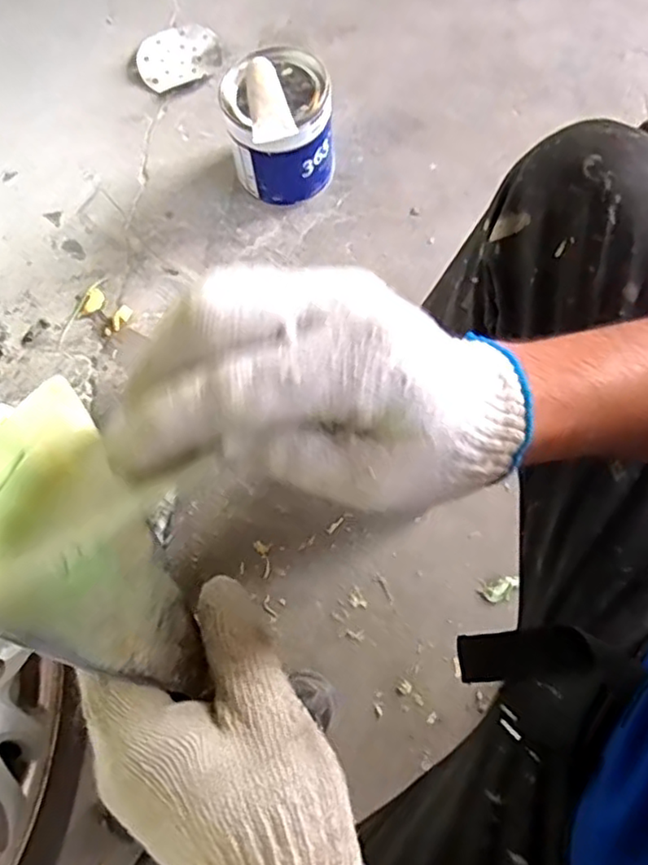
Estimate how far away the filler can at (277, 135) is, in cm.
94.7
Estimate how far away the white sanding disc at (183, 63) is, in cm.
110.5
